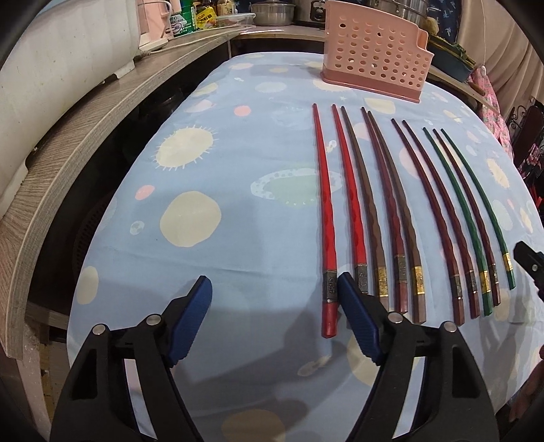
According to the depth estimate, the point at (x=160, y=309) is 11.0 centimetres from the camera.
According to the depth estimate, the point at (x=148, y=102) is 37.5 centimetres from the camera.
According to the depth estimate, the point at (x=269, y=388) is 8.8 centimetres from the camera.
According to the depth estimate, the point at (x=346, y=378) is 8.8 centimetres from the camera.
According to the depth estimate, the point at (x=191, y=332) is 7.9 centimetres from the camera.
